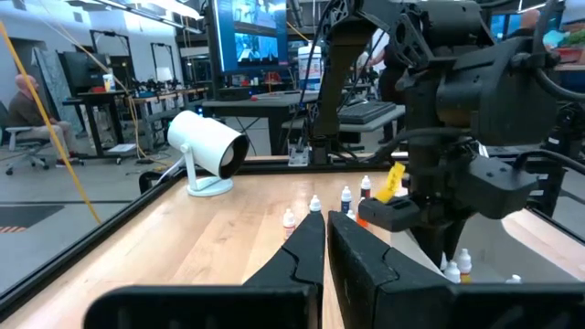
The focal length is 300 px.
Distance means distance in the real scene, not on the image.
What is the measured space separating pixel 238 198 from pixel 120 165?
3174 mm

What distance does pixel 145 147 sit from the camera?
365.2cm

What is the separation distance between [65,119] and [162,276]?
4.101 meters

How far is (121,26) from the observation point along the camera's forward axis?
392.8cm

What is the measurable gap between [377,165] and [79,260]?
2.081 ft

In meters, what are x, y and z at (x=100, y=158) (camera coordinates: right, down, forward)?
(-2.252, -0.102, 3.388)

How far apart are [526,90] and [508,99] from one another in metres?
0.016

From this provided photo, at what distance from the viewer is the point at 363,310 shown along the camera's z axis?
69 millimetres

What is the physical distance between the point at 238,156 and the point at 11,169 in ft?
13.530

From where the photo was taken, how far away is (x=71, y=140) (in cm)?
344.6

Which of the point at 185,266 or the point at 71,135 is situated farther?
the point at 71,135

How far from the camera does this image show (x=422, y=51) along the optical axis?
0.254 metres

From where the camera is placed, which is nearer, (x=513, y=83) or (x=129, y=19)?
(x=513, y=83)

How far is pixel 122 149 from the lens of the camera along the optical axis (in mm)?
3482

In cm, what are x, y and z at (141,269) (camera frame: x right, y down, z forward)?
(-21.3, 14.1, 40.7)

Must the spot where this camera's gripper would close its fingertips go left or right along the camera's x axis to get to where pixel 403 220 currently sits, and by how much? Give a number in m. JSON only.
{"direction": "right", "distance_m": 0.089}

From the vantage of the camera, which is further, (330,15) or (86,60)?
(86,60)

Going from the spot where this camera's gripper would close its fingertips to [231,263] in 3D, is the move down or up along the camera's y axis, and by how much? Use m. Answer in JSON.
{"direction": "down", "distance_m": 0.115}

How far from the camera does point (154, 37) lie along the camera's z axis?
13.849 feet

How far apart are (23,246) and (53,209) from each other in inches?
21.94

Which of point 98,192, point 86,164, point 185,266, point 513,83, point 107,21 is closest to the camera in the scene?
point 513,83

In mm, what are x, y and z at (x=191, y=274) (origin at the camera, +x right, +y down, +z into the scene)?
(-138, 143, 392)

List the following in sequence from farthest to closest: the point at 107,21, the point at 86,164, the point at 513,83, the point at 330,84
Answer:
1. the point at 107,21
2. the point at 86,164
3. the point at 330,84
4. the point at 513,83

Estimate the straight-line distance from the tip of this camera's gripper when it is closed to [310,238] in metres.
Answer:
0.029

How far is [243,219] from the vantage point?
533mm

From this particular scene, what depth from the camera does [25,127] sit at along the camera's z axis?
10.576 feet

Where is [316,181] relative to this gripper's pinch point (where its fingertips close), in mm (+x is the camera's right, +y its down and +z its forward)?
(41, 14, 587)
